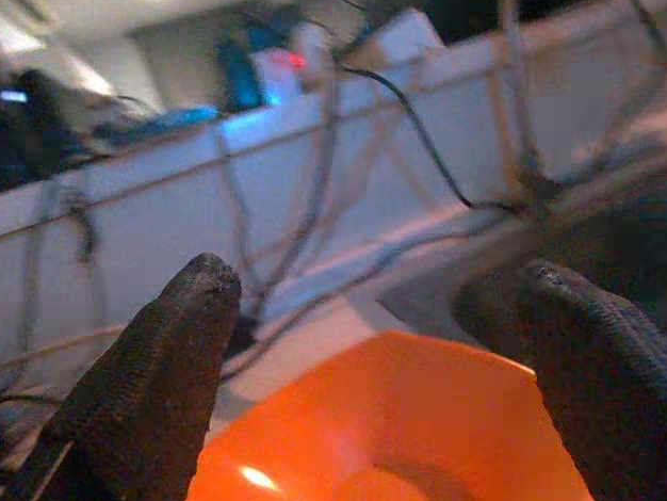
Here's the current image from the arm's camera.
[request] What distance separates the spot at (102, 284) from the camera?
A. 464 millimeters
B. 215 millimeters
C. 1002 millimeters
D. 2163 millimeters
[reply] A
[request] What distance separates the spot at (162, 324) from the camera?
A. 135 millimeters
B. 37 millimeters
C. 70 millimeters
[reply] C
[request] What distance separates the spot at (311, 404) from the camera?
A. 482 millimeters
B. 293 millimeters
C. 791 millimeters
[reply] B
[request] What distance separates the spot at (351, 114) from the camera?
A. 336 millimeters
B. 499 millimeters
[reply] B
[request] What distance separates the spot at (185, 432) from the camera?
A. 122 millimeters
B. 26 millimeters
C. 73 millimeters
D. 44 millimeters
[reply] C
